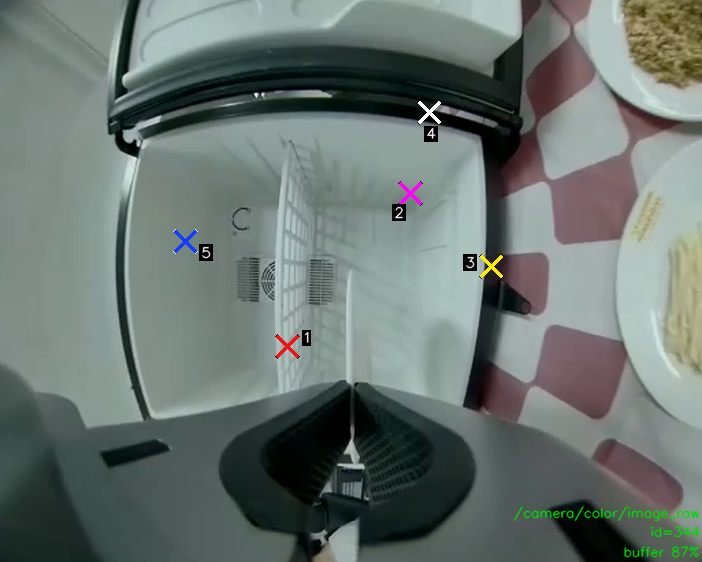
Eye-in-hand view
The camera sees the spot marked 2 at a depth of 334 mm.
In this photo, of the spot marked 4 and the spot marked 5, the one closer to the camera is the spot marked 4.
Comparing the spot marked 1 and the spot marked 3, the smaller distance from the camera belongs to the spot marked 3.
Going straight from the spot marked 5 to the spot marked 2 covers 380 mm.
